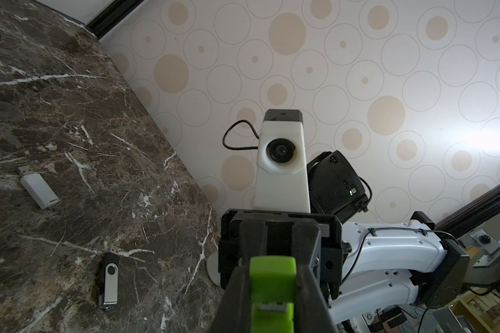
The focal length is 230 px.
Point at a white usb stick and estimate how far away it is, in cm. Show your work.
Location: (38, 189)
Edge pixels: (21, 166), (51, 205)
Span in pixels = √((51 − 21)² + (205 − 166)²) = 49 px
True span ≈ 5.9 cm
Depth = focal length × true span / span in pixels = 230 × 5.9 / 49 = 27.7 cm
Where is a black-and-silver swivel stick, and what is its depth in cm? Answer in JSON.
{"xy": [109, 279], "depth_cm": 28.5}
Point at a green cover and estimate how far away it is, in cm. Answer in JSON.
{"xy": [272, 272], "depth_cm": 8.5}
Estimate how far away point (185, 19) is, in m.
0.658
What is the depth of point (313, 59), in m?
0.650
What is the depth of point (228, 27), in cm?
65.4
